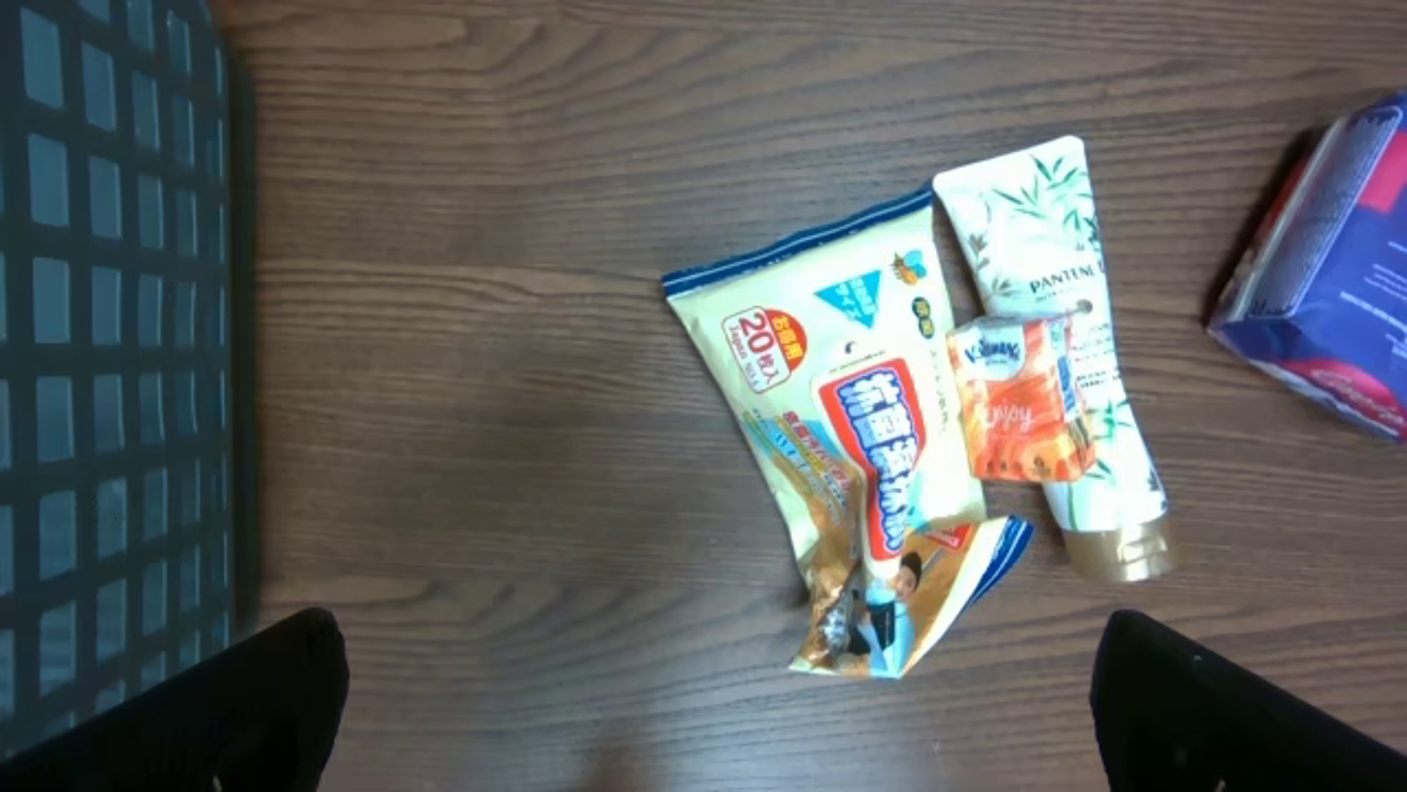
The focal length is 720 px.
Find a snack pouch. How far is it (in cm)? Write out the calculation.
Location: (818, 315)
Endpoints: (795, 235), (930, 645)
Size in the image = √((930 - 795)² + (645 - 235)²) = 432 px
Real size ≈ 19.9 cm
Distance = focal length × real size / size in the image = 720 × 19.9 / 432 = 33.2 cm
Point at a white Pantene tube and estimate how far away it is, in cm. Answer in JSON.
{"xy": [1018, 199], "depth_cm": 34.4}
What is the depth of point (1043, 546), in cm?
37.3
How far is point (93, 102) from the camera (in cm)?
23.5
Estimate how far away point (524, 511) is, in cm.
36.5
